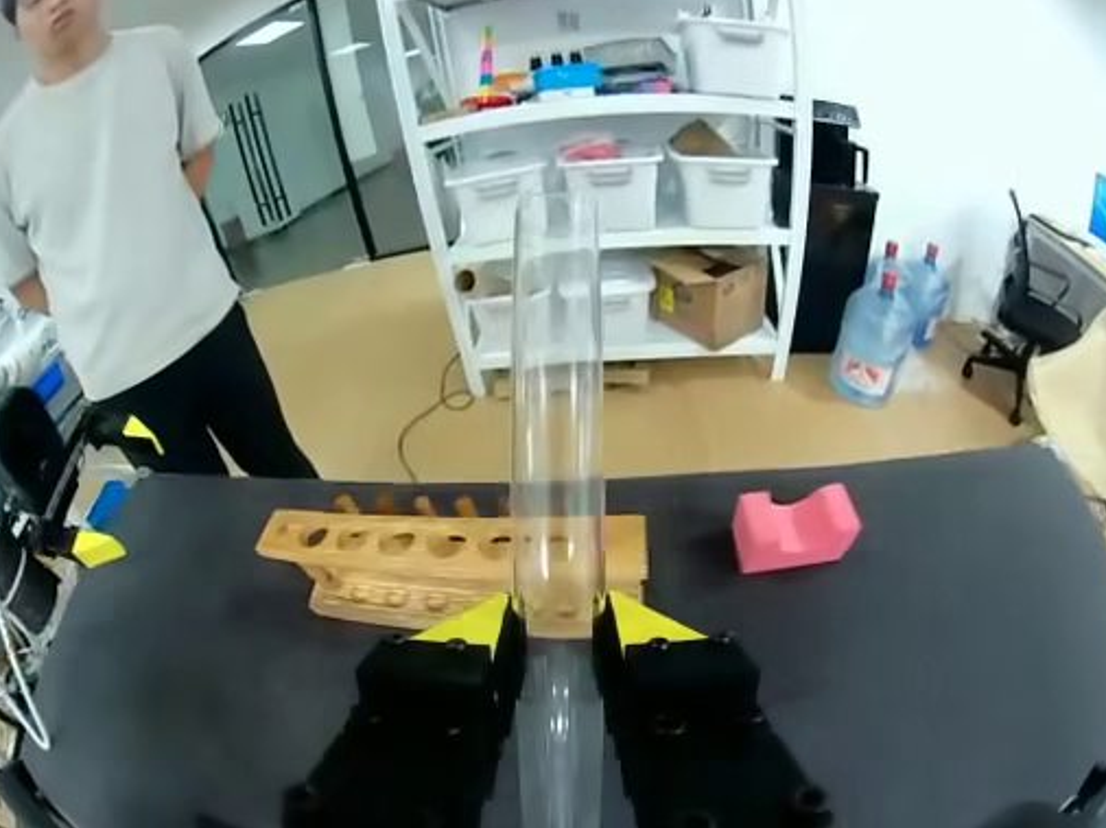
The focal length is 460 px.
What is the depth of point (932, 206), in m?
1.438
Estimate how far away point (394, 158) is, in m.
2.651
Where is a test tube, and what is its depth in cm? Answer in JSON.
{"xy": [556, 315], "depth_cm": 11.4}
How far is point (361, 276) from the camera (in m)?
2.945
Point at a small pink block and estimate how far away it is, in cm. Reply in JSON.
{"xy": [809, 531], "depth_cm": 28.0}
